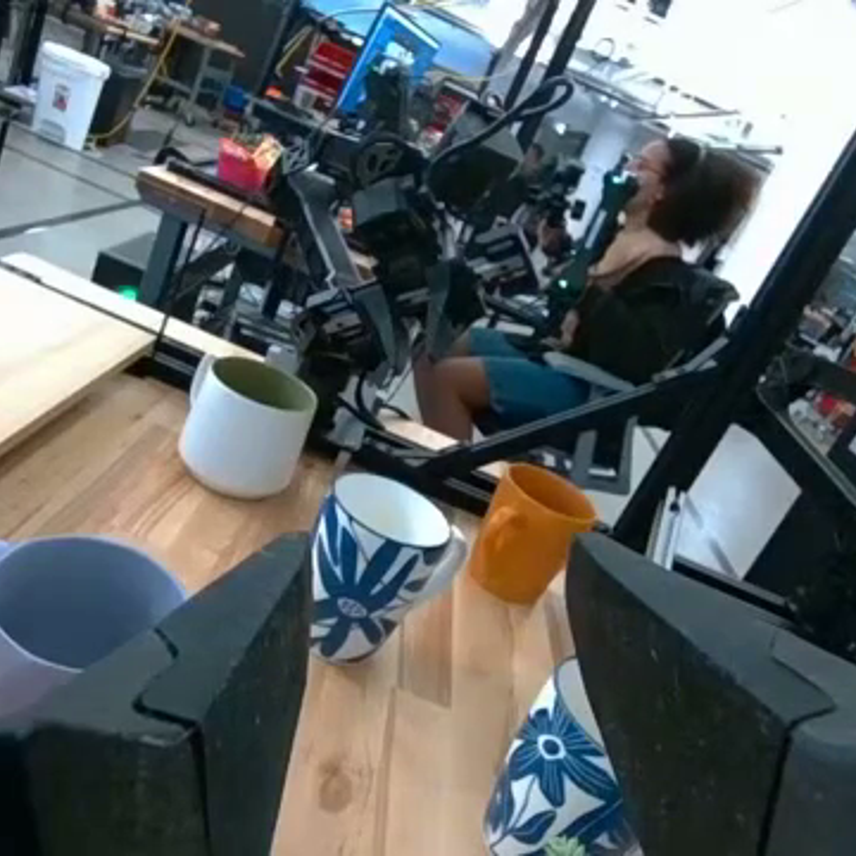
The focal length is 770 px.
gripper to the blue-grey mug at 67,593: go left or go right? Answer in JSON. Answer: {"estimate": "left"}
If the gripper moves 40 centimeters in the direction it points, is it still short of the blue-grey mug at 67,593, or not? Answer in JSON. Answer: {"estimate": false}
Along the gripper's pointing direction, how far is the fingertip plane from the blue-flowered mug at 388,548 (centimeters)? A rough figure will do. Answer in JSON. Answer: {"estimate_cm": 30}
